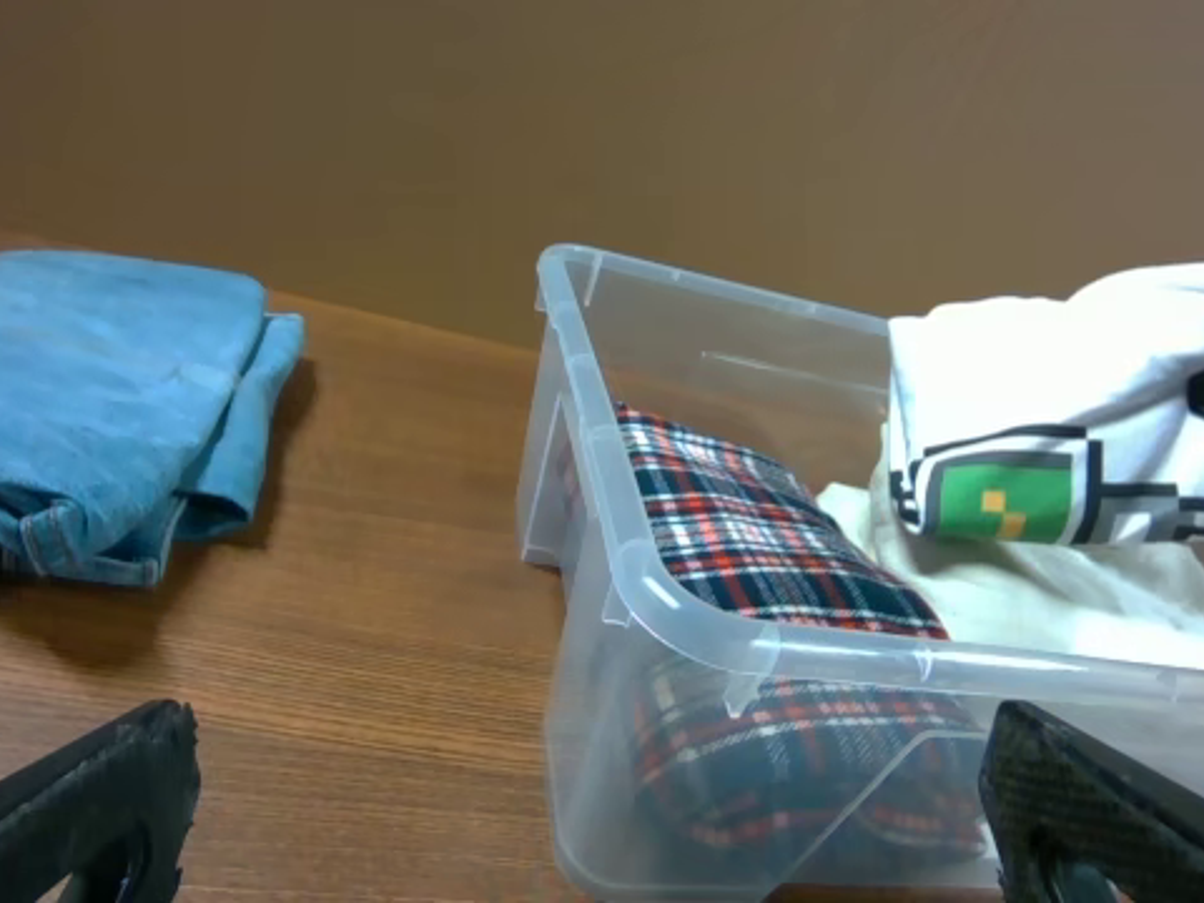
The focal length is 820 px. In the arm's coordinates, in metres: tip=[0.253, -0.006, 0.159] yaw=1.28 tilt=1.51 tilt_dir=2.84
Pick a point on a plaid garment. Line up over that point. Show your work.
Plaid garment: at (753, 778)
Spot straight below the gripper: below the picture
Error right in the picture ≈ 0.073 m
Error up in the picture ≈ 0.087 m
Picture right, in the arm's axes = (cos(yaw), sin(yaw)) = (cos(1.28), sin(1.28)) = (0.287, 0.958)
Picture up, in the arm's axes = (-sin(yaw), cos(yaw)) = (-0.958, 0.287)
Move = error right × picture right + error up × picture up = 0.073 × (0.287, 0.958) + 0.087 × (-0.958, 0.287) = (-0.062, 0.095) m
Goal = tip + move = (0.253, -0.006) + (-0.062, 0.095) = (0.191, 0.089) m
Distance to move = √((-0.062)² + 0.095²) = 0.113 m
Lined up before moving (within 0.02 m)? 0.113 ≥ 0.02, so no
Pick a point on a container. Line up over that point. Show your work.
Container: at (758, 364)
Spot straight below the gripper: below the picture
Error right in the picture ≈ 0.110 m
Error up in the picture ≈ 0.342 m
Picture right, in the arm's axes = (cos(yaw), sin(yaw)) = (cos(1.28), sin(1.28)) = (0.287, 0.958)
Picture up, in the arm's axes = (-sin(yaw), cos(yaw)) = (-0.958, 0.287)
Move = error right × picture right + error up × picture up = 0.110 × (0.287, 0.958) + 0.342 × (-0.958, 0.287) = (-0.296, 0.204) m
Goal = tip + move = (0.253, -0.006) + (-0.296, 0.204) = (-0.043, 0.198) m
Distance to move = √((-0.296)² + 0.204²) = 0.359 m
Lined up before moving (within 0.02 m)? 0.359 ≥ 0.02, so no
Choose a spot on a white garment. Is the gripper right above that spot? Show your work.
White garment: at (1054, 450)
Spot straight below the gripper: below the picture
Error right in the picture ≈ 0.208 m
Error up in the picture ≈ 0.231 m
Picture right, in the arm's axes = (cos(yaw), sin(yaw)) = (cos(1.28), sin(1.28)) = (0.287, 0.958)
Picture up, in the arm's axes = (-sin(yaw), cos(yaw)) = (-0.958, 0.287)
Move = error right × picture right + error up × picture up = 0.208 × (0.287, 0.958) + 0.231 × (-0.958, 0.287) = (-0.162, 0.266) m
Goal = tip + move = (0.253, -0.006) + (-0.162, 0.266) = (0.091, 0.260) m
Distance to move = √((-0.162)² + 0.266²) = 0.311 m
Lined up (within 0.02 m)? 0.311 ≥ 0.02, so no
